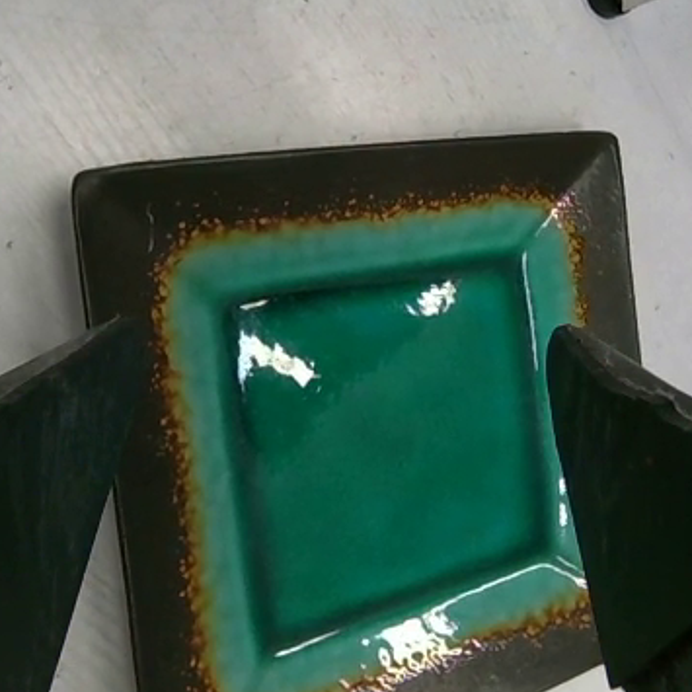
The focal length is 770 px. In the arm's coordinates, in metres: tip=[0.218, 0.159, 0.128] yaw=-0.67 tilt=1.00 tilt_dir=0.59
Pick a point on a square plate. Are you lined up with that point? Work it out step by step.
Square plate: pixel (347, 538)
Going straight down, the gripper lands at: (212, 319)
Gap right in the image ≈ 0.050 m
Gap up in the image ≈ -0.076 m
Image right, in the arm's axes = (cos(yaw), sin(yaw)) = (cos(-0.67), sin(-0.67)) = (0.784, -0.621)
Image up, in the arm's axes = (-sin(yaw), cos(yaw)) = (0.621, 0.784)
Move = gap right × image right + gap up × image up = 0.050 × (0.784, -0.621) + (-0.076) × (0.621, 0.784) = (-0.008, -0.091) m
Goal = tip + move = (0.218, 0.159) + (-0.008, -0.091) = (0.210, 0.068) m
Distance to move = √((-0.008)² + (-0.091)²) = 0.091 m
Lined up (within 0.02 m)? 0.091 ≥ 0.02, so no
